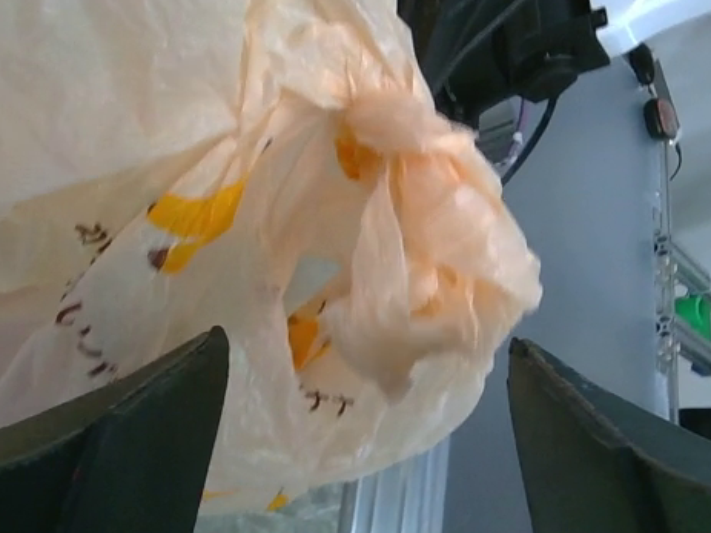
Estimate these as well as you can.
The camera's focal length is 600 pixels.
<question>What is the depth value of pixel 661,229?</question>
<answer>around 84.5 cm</answer>
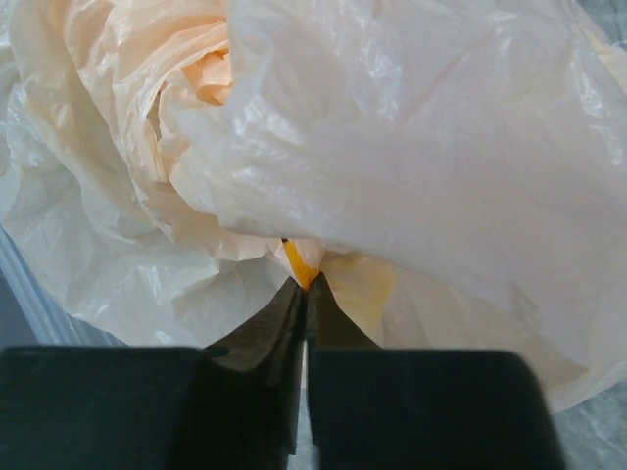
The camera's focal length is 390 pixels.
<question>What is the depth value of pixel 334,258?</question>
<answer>around 15.2 cm</answer>
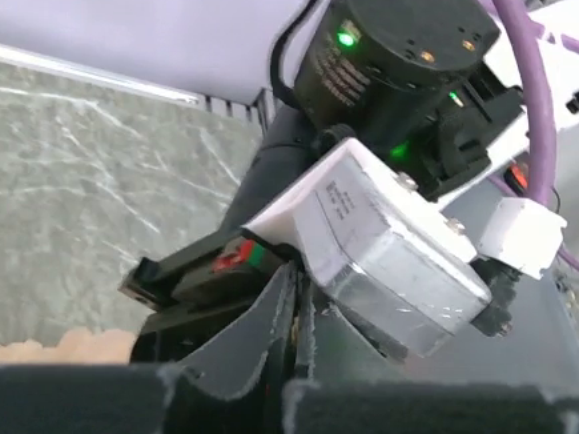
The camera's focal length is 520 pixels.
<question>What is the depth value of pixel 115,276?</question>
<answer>around 51.1 cm</answer>
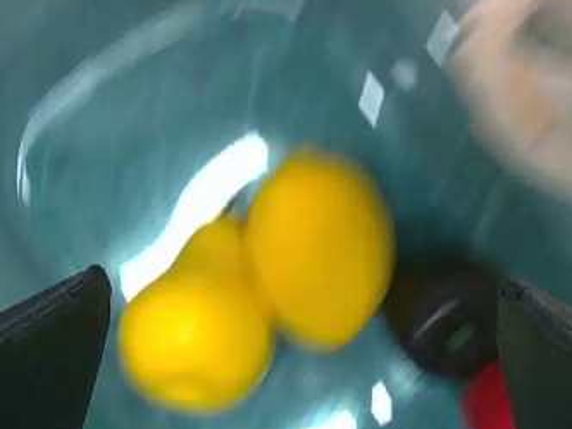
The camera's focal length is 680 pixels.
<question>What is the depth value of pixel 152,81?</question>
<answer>around 36.6 cm</answer>
